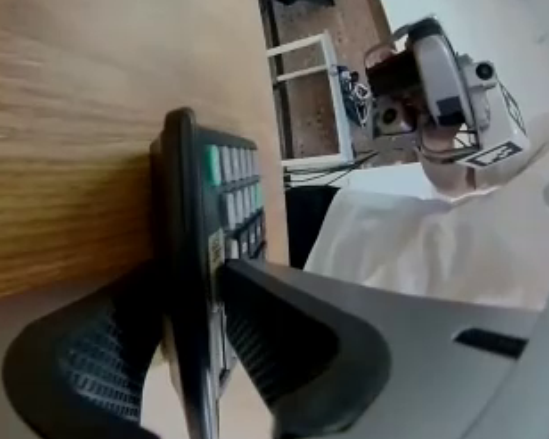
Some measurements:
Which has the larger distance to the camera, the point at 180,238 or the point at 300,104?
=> the point at 300,104
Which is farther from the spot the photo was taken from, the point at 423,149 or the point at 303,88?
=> the point at 303,88
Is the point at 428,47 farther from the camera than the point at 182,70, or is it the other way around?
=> the point at 428,47
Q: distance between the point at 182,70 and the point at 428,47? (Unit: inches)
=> 7.1 inches
